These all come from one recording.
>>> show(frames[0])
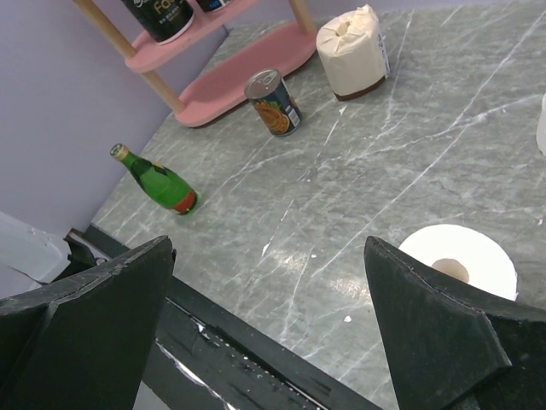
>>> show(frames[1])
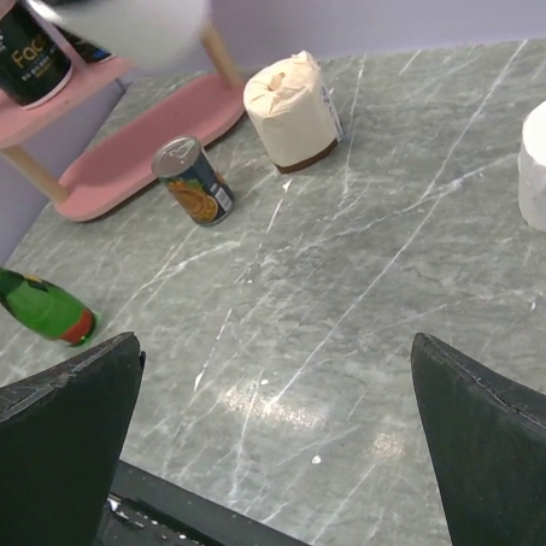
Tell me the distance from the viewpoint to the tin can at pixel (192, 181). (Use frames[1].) 627 mm.
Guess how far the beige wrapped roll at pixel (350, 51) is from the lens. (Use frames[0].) 551 mm.
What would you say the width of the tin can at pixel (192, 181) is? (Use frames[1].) 66 mm.
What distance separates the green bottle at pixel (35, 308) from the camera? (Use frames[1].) 595 mm.
